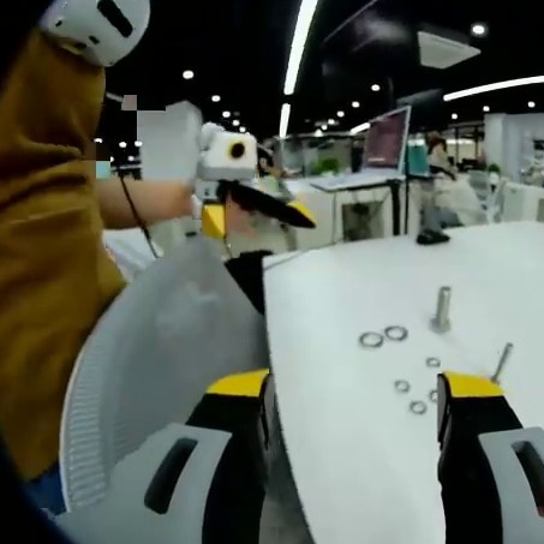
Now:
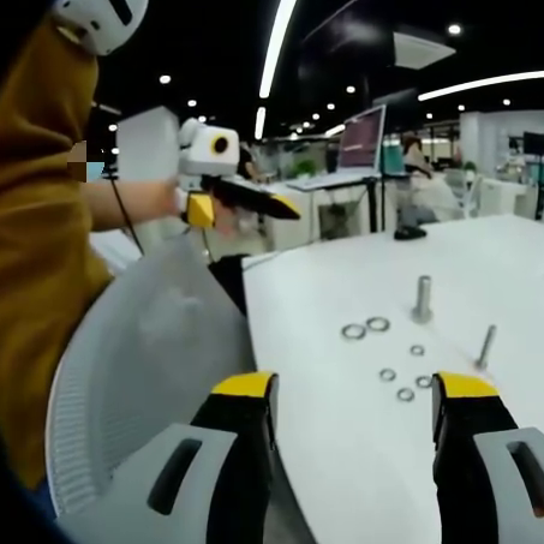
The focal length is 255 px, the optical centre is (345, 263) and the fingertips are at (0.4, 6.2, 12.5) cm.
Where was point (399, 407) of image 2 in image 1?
[411, 418]
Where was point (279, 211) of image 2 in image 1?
[296, 219]
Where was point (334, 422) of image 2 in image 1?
[346, 429]
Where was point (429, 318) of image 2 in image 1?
[447, 329]
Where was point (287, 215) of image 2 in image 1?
[304, 223]
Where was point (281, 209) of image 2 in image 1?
[298, 217]
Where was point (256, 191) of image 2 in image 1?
[273, 197]
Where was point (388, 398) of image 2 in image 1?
[401, 408]
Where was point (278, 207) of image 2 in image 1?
[295, 214]
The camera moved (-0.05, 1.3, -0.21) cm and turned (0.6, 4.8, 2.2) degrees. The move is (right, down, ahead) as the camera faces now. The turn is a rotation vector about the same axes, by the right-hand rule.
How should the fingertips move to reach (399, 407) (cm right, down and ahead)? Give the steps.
Same point in image 1: (411, 418)
Lens distortion: too large to triangulate
Depth ≈ 22.4 cm
Right of the camera ≈ 5.4 cm
Down from the camera ≈ 14.5 cm
Offset = (right, down, depth) − fingertips = (5.4, 14.5, 22.4) − (0.4, 6.2, 12.5) = (5.0, 8.3, 9.9) cm
Between the fingers? no
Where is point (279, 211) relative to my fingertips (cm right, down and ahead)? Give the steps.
Same point in image 1: (296, 219)
Lens distortion: too large to triangulate
Depth ≈ 29.6 cm
Right of the camera ≈ -7.9 cm
Down from the camera ≈ -6.2 cm
Offset = (right, down, depth) − fingertips = (-7.9, -6.2, 29.6) − (0.4, 6.2, 12.5) = (-8.3, -12.4, 17.1) cm
Between the fingers? no
